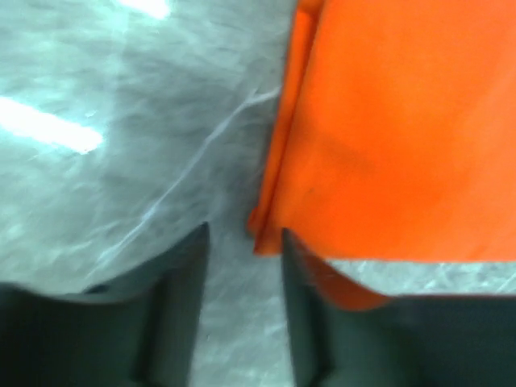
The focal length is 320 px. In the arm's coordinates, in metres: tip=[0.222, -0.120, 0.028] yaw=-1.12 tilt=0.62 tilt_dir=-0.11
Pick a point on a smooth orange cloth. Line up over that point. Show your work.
Smooth orange cloth: at (391, 163)
Going straight down, the gripper lands at: (232, 216)
Gap right in the image ≈ 0.082 m
Gap up in the image ≈ 0.027 m
Image right, in the arm's axes = (cos(yaw), sin(yaw)) = (cos(-1.12), sin(-1.12)) = (0.436, -0.900)
Image up, in the arm's axes = (-sin(yaw), cos(yaw)) = (0.900, 0.436)
Move = gap right * image right + gap up * image up = 0.082 * (0.436, -0.900) + 0.027 * (0.900, 0.436) = (0.060, -0.062) m
Goal = tip + move = (0.222, -0.120) + (0.060, -0.062) = (0.282, -0.182) m
Distance to move = sqrt(0.060^2 + (-0.062)^2) = 0.086 m
Lined up to begin with (within 0.02 m)? 0.086 >= 0.02, so no
